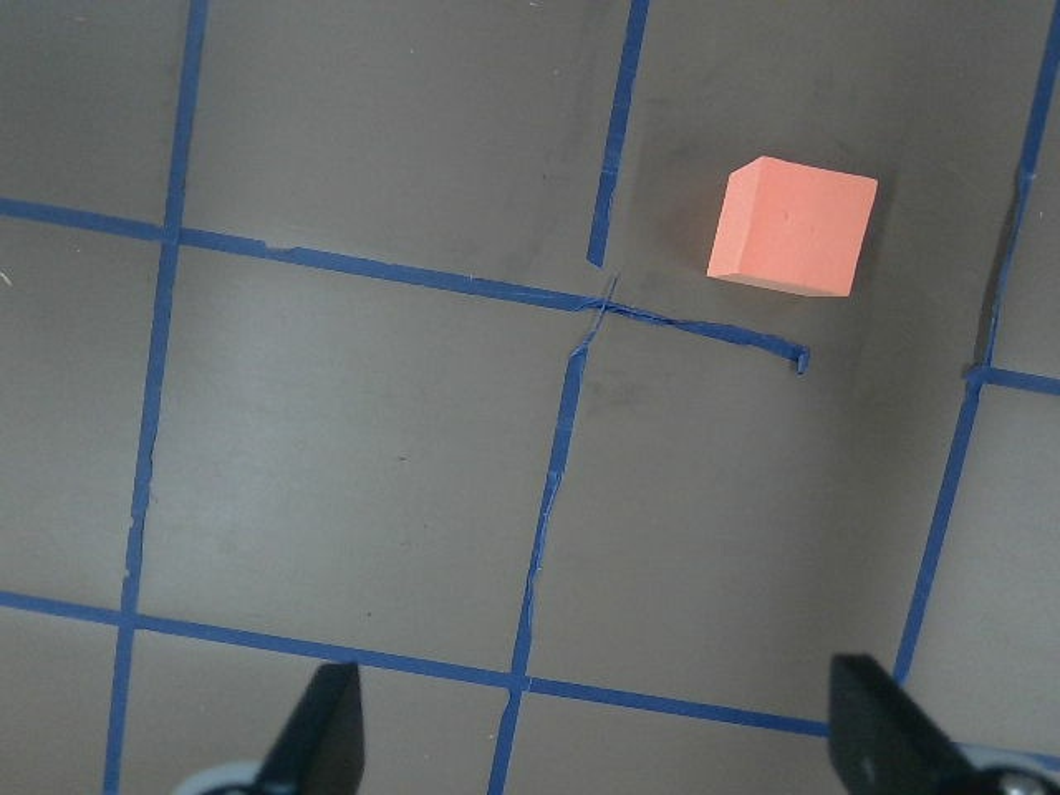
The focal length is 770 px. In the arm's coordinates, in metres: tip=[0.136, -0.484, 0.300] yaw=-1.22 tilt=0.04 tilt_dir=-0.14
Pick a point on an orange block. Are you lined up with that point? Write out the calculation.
Orange block: pixel (792, 222)
Where the gripper would land: (549, 460)
Gap right in the image ~ 0.124 m
Gap up in the image ~ 0.127 m
Image right, in the arm's axes = (cos(yaw), sin(yaw)) = (cos(-1.22), sin(-1.22)) = (0.344, -0.939)
Image up, in the arm's axes = (-sin(yaw), cos(yaw)) = (0.939, 0.344)
Move = gap right * image right + gap up * image up = 0.124 * (0.344, -0.939) + 0.127 * (0.939, 0.344) = (0.162, -0.073) m
Target = tip + move = (0.136, -0.484) + (0.162, -0.073) = (0.298, -0.557) m
Length of the move = sqrt(0.162**2 + (-0.073)**2) = 0.178 m
Lined up (within 0.02 m)? 0.178 >= 0.02, so no
